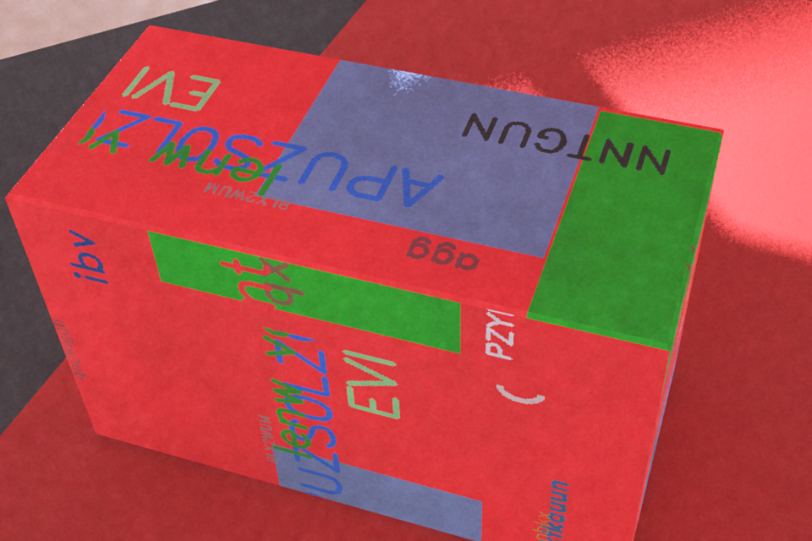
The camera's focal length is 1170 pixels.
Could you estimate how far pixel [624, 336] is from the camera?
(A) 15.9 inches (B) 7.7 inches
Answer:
B
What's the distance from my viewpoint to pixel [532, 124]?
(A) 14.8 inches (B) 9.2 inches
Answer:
B
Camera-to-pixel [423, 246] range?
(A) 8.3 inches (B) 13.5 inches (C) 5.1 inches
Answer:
A
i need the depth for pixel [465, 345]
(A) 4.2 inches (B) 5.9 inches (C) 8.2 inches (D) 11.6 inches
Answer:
C
